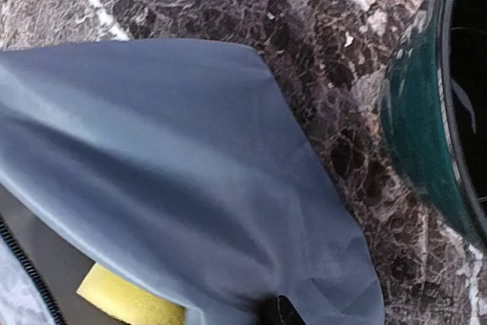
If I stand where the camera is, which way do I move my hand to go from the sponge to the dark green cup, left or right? right
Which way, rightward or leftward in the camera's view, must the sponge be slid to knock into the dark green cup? rightward
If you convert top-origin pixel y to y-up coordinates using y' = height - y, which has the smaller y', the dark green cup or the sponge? the sponge
